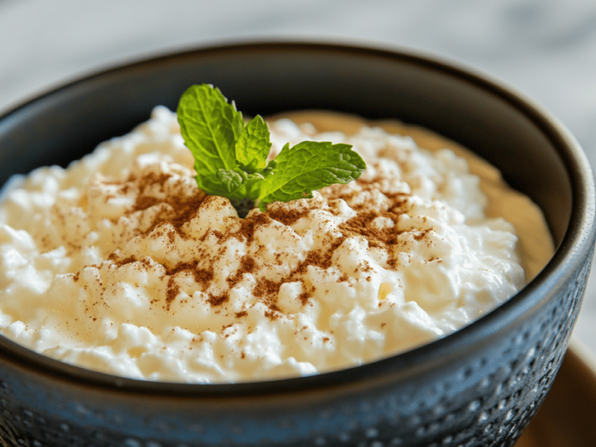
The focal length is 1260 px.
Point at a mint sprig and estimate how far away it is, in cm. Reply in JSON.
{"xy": [249, 156], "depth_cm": 23.3}
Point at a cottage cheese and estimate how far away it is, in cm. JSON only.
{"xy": [249, 273], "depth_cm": 21.6}
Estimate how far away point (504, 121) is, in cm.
24.4
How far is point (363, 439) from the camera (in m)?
0.182
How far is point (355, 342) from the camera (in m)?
0.200
